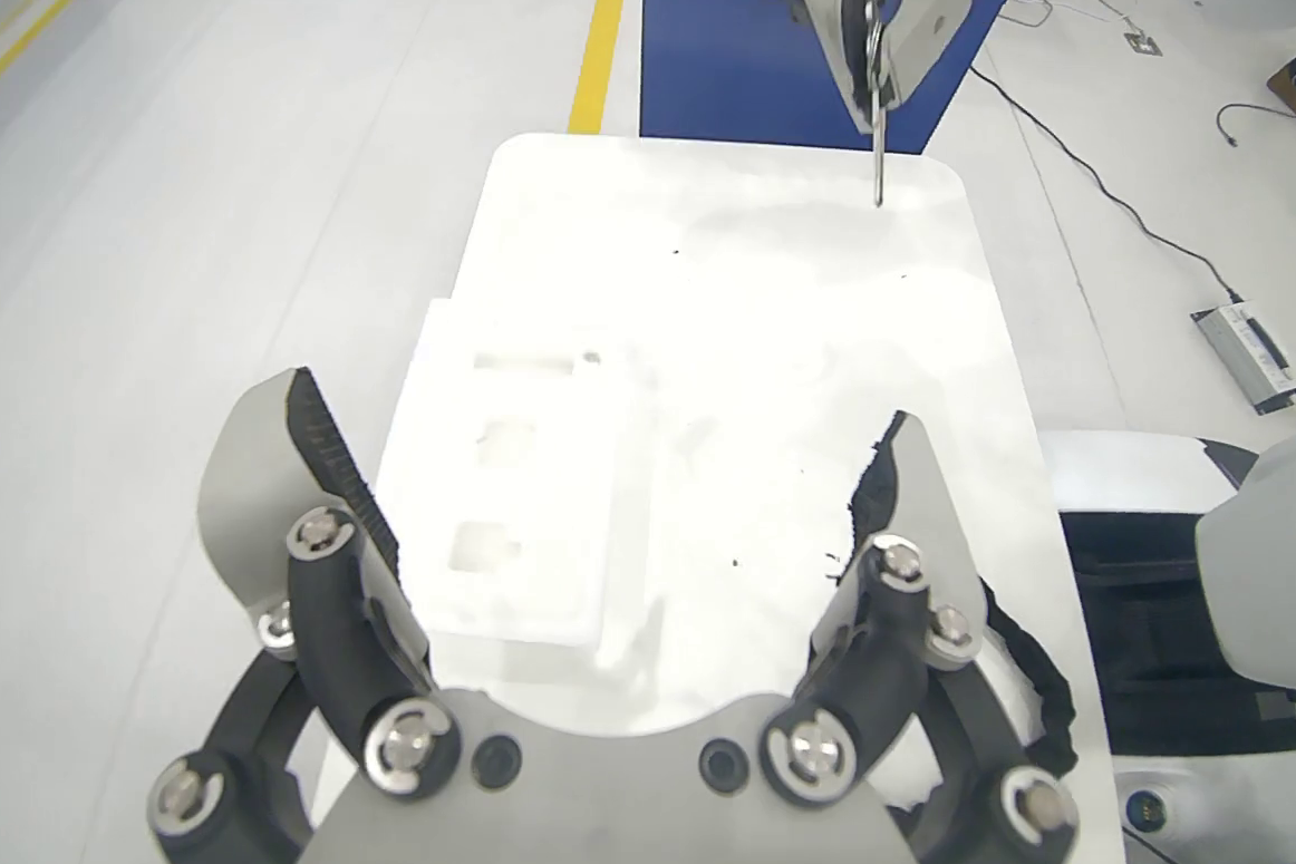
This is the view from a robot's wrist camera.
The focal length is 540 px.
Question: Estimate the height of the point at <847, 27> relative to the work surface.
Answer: 37 cm

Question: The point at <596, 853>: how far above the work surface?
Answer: 40 cm

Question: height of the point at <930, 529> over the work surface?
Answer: 37 cm

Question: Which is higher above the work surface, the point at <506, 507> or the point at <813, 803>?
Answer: The point at <813, 803>

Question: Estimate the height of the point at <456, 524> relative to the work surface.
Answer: 3 cm

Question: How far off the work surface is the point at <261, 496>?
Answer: 38 cm

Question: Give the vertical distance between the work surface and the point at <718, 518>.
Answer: 0 cm

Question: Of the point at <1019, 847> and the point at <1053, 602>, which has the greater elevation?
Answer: The point at <1019, 847>

